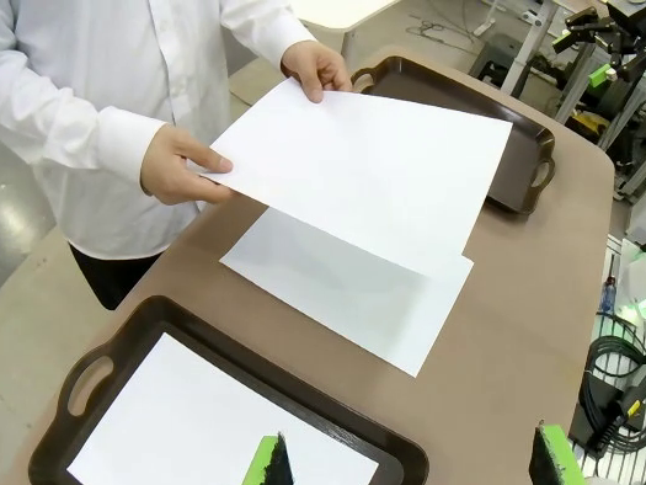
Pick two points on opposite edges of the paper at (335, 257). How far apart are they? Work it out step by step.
Real size ~ 29.7 cm
Edges: (261, 215), (444, 320)
Size in the image = sqrt((444 - 261)**2 + (320 - 215)**2) = 211 px
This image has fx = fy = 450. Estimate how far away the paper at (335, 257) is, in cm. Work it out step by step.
Depth = focal length * real size / size in the image = 450 * 29.7 / 211 = 63.3 cm
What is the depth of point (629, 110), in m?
1.79
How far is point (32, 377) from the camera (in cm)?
121.6
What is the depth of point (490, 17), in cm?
313.7
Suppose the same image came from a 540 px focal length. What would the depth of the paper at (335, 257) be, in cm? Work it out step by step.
Depth = focal length * real size / size in the image = 540 * 29.7 / 211 = 76.0 cm
